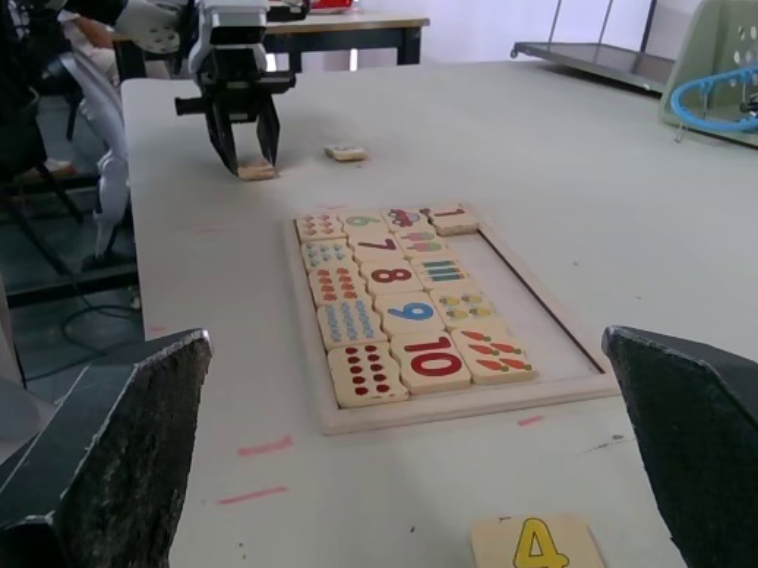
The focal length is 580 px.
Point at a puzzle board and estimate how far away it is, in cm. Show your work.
Position in the image: (530, 324)
Opposite edges: (300, 329), (549, 293)
Size in the image = sqrt((549 - 300)^2 + (329 - 293)^2) = 252 px
Real size: about 13.0 cm
Distance from the camera = focal length * real size / size in the image = 580 * 13.0 / 252 = 29.9 cm
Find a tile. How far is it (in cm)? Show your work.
Position in the image: (429, 357)
Opposite edges: (401, 366), (461, 358)
Size in the image = sqrt((461 - 401)^2 + (366 - 358)^2) = 61 px
Real size: about 2.6 cm
Distance from the camera = focal length * real size / size in the image = 580 * 2.6 / 61 = 24.7 cm
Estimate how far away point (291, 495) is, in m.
0.19
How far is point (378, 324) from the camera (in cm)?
26.7
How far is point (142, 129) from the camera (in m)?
0.59
